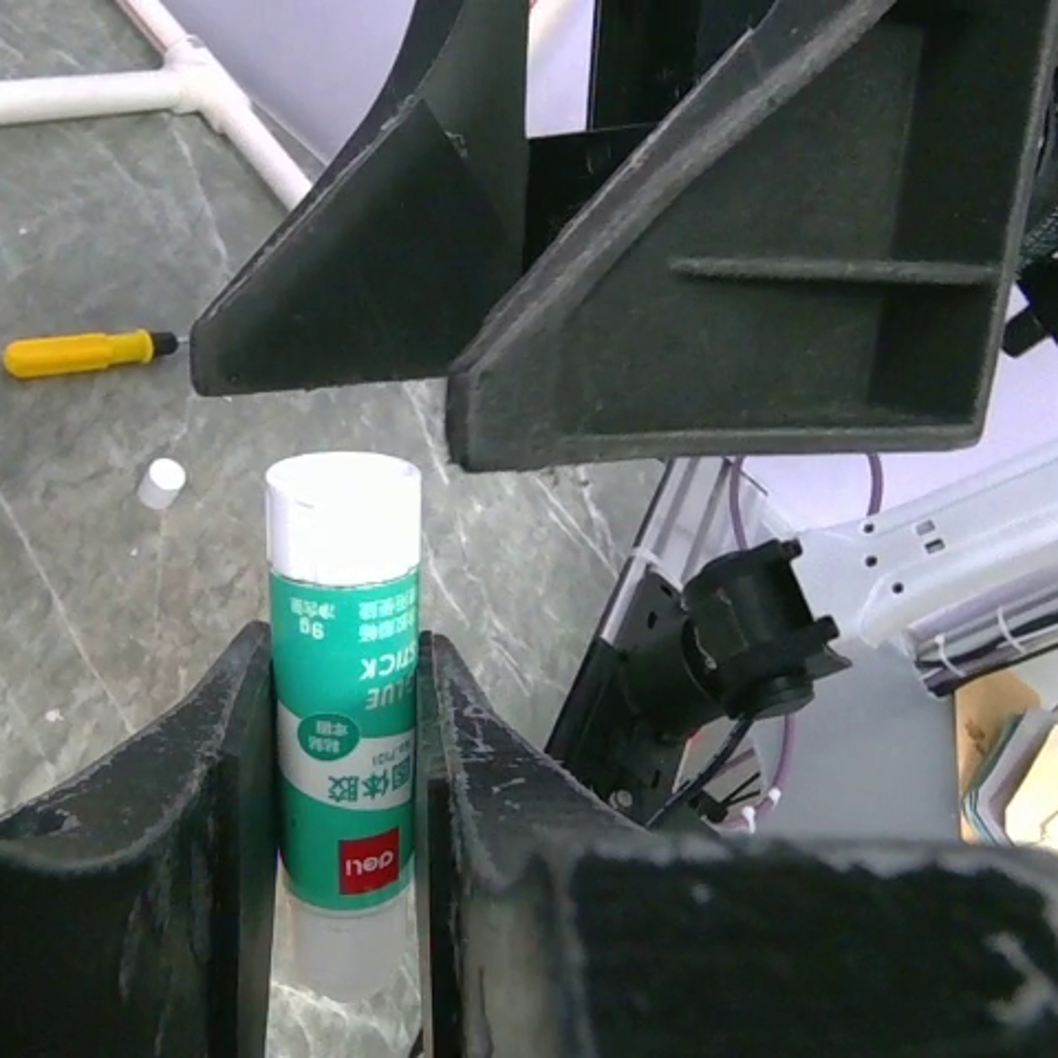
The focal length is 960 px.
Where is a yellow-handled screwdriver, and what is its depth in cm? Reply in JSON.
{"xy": [71, 353], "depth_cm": 51.8}
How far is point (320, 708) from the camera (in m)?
0.119
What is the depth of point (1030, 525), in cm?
44.7
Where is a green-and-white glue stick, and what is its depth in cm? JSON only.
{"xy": [342, 494], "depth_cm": 11.1}
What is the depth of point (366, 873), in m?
0.125
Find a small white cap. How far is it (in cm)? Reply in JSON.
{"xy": [162, 483], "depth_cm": 49.8}
